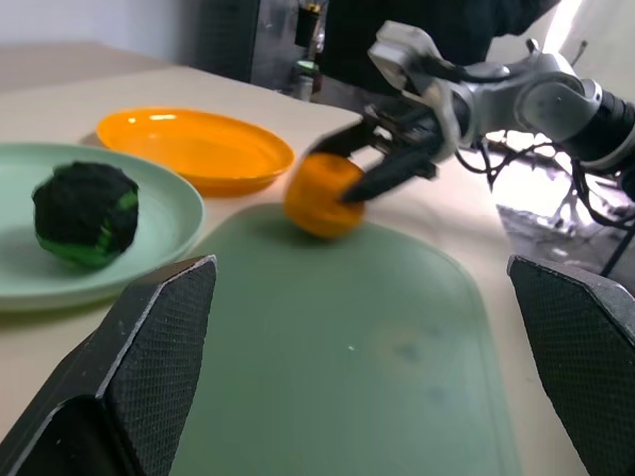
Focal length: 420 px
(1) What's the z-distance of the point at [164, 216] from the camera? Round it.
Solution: Approx. 0.31 m
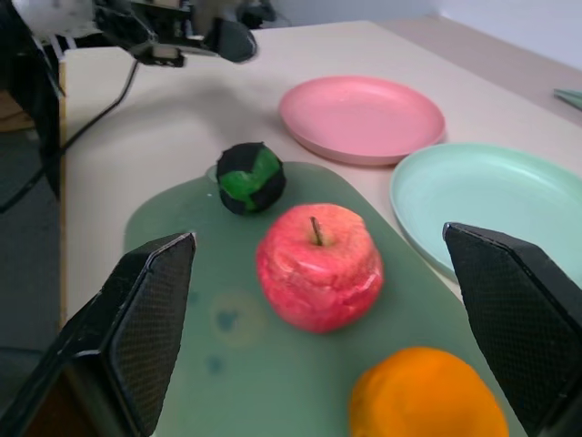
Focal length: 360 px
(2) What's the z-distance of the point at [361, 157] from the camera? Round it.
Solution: Approx. 0.36 m
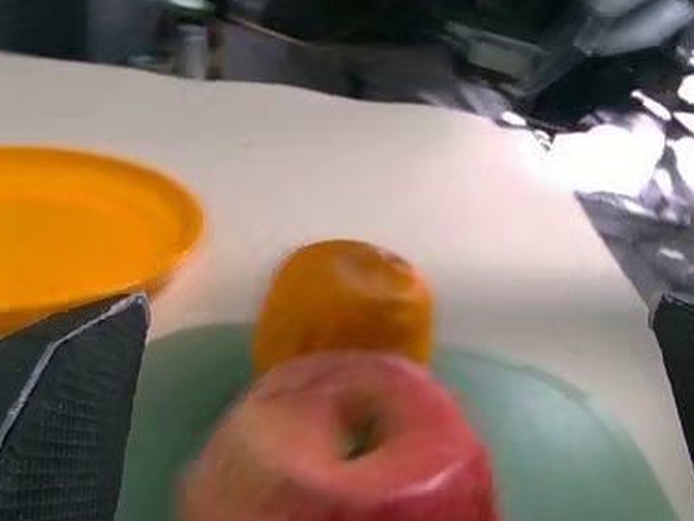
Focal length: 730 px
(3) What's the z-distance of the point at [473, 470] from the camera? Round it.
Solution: Approx. 0.17 m
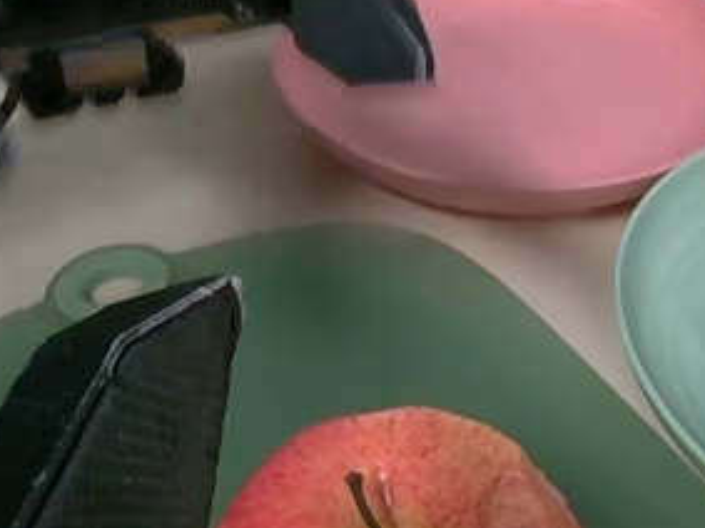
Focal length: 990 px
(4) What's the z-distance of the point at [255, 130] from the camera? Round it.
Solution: Approx. 0.39 m
